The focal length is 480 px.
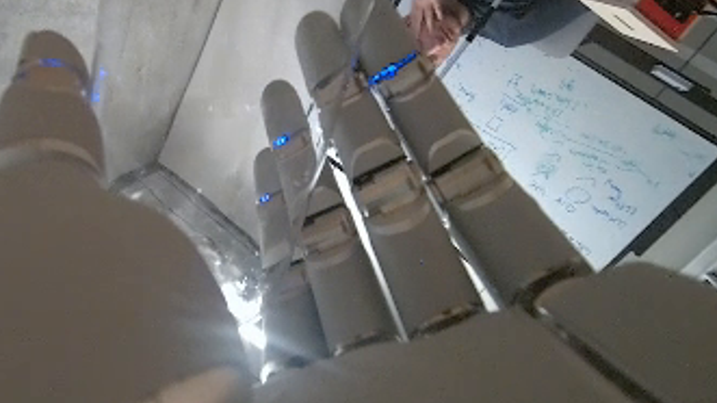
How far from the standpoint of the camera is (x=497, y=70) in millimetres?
1936

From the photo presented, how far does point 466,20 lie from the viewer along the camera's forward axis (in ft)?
5.111

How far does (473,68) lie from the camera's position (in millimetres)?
1946

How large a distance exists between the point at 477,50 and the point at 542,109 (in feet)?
0.980

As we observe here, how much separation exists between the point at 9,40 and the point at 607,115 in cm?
195.2

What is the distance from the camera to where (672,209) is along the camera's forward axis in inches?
77.35

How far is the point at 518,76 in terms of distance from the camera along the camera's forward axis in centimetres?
193.1

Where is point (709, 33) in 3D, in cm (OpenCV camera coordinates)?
(117.1, -53.3, 206.0)

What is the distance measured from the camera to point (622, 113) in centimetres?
191.8

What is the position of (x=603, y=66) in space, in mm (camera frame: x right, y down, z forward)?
(783, -415, 1896)

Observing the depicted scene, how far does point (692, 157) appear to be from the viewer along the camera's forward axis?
6.329 ft

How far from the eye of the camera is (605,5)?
108.0 centimetres
